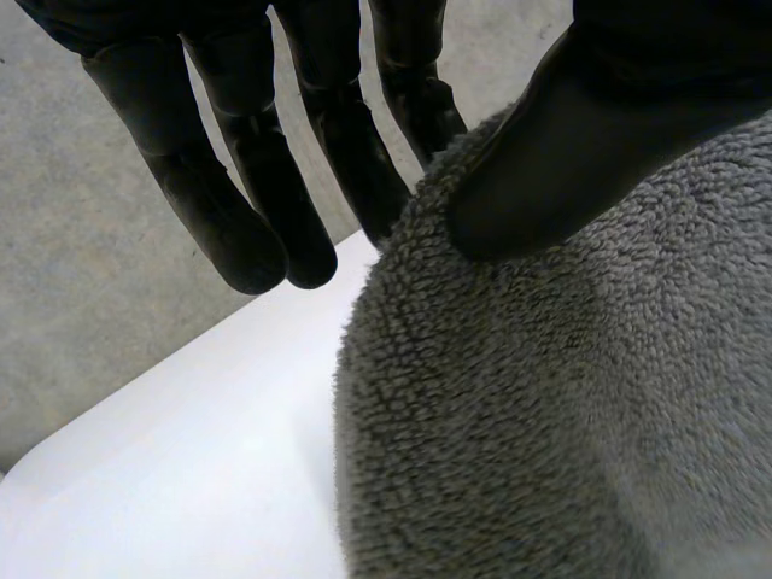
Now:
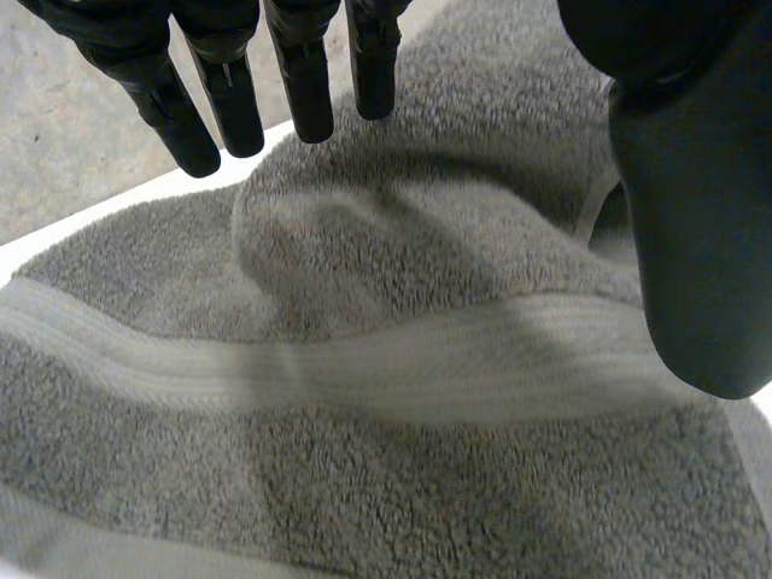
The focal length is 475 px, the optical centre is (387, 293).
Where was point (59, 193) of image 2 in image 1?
[215, 300]
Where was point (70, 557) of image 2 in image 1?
out of view
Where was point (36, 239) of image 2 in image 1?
[201, 347]
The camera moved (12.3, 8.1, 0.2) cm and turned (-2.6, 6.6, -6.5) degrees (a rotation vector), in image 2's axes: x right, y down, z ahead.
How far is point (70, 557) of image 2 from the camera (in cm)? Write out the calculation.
Match in image 1: out of view, so can't triangulate
Depth ≈ 15.7 cm
